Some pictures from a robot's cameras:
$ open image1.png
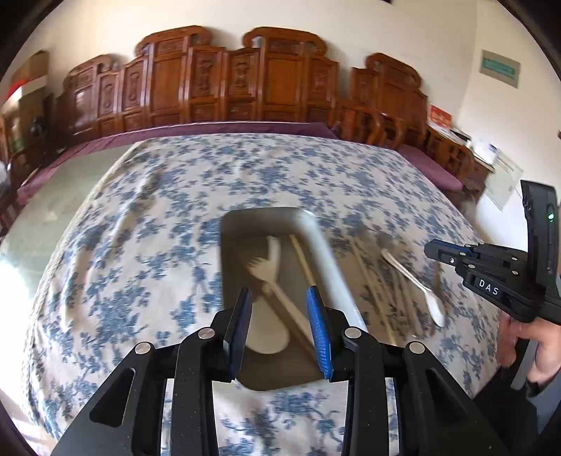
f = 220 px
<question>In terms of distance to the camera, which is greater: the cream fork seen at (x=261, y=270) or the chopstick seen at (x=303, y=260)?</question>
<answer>Farther: the chopstick</answer>
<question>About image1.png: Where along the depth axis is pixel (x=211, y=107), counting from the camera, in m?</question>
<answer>About 1.067 meters.</answer>
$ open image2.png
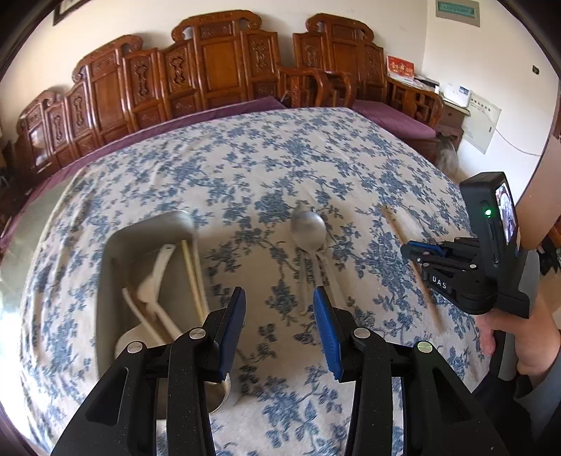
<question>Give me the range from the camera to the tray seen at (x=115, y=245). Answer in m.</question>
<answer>Close to 0.206 meters.</answer>
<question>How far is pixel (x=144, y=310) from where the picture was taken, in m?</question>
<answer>It's 0.181 meters away.</answer>
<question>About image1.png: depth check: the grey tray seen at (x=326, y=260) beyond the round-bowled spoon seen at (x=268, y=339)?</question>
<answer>yep</answer>
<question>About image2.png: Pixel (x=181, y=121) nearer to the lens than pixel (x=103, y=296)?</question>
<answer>nope</answer>
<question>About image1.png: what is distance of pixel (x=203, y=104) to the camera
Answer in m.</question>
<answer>That's 1.045 meters.</answer>
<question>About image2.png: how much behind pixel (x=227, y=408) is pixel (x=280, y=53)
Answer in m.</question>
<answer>About 0.813 meters further away.</answer>
